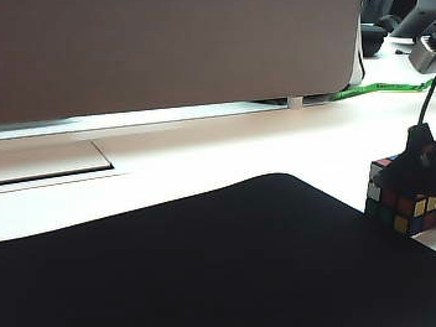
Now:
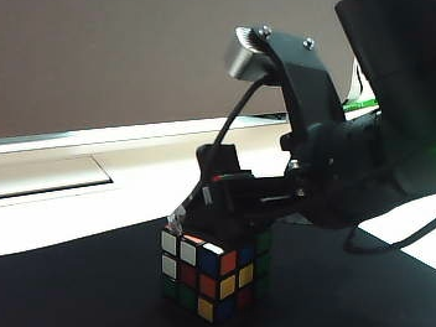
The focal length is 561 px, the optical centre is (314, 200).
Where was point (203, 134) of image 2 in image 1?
[204, 120]
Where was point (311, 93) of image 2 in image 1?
moved
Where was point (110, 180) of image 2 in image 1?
[111, 165]
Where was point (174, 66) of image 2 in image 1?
[173, 51]
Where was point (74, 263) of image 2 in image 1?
[75, 248]
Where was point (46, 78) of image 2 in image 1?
[44, 64]
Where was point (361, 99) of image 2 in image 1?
[365, 83]
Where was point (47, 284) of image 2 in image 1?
[48, 269]
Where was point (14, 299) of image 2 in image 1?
[15, 284]
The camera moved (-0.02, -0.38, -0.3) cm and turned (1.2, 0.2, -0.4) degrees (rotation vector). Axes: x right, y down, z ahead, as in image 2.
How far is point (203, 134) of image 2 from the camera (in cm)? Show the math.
Match in image 1: (204, 120)
Lens distortion: small
With the camera's turn undone = (204, 120) rotated by (-1.2, -0.2, 0.4) degrees = (203, 131)
Disparity in y = 131 - 134 = -3 px, too small to triangulate
Estimated depth ≈ 79.0 cm
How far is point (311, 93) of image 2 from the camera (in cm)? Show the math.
Match in image 1: it moved, so can't triangulate
Estimated depth ≈ 35.2 cm
